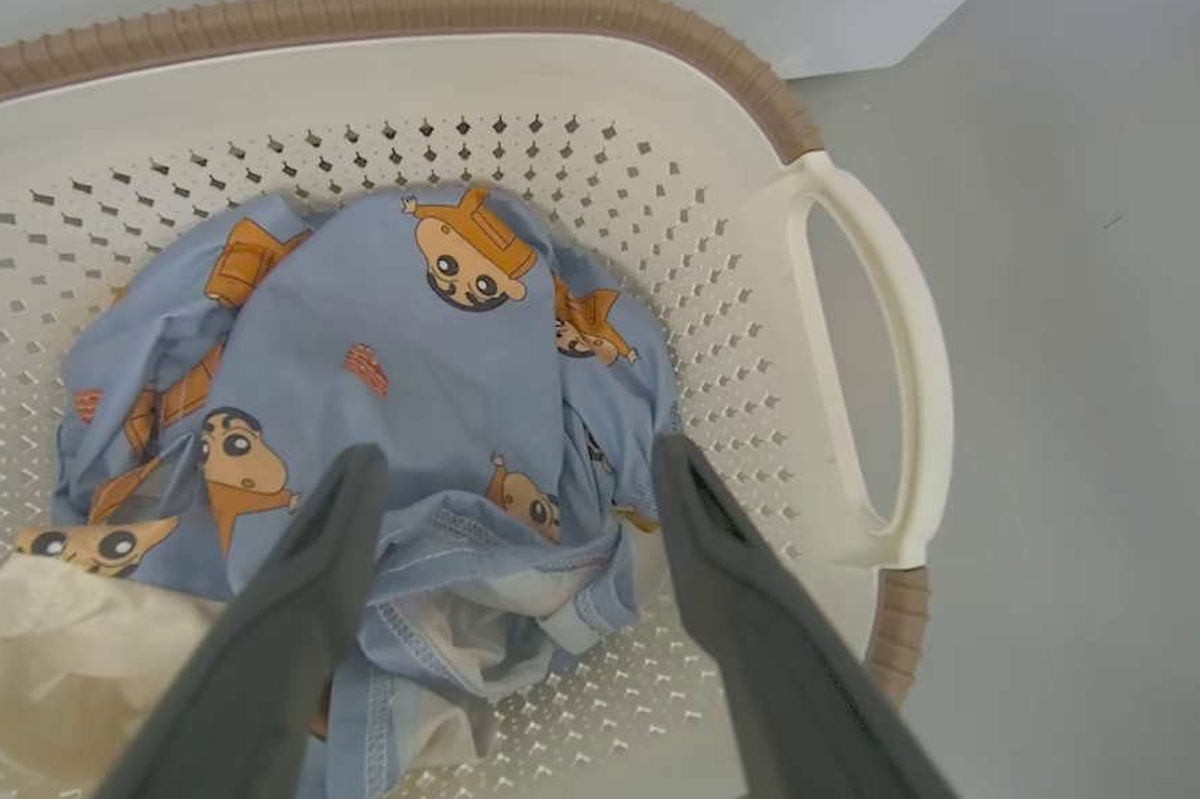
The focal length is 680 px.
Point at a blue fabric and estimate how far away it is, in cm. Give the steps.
Pixel: (435, 336)
Edges: (167, 249), (552, 662)
Apparent size = √((552 - 167)² + (662 - 249)²) = 565 px
Real size ≈ 19.3 cm
Depth = focal length · real size / apparent size = 680 · 19.3 / 565 = 23.2 cm
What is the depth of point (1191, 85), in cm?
36.9
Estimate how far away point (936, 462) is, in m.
0.158
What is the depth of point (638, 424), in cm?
25.8
